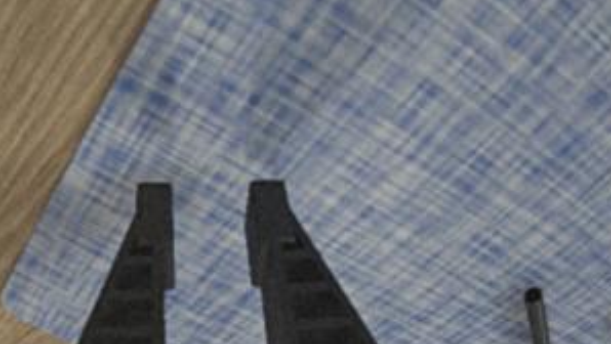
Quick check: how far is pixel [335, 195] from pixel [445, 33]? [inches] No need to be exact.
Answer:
2 inches
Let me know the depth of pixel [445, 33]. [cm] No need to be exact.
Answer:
13 centimetres
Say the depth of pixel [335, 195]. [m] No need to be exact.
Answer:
0.17 metres
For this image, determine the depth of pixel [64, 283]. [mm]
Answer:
204 millimetres
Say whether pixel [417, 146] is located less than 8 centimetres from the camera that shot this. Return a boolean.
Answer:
False
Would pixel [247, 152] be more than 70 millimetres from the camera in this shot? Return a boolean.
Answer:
True
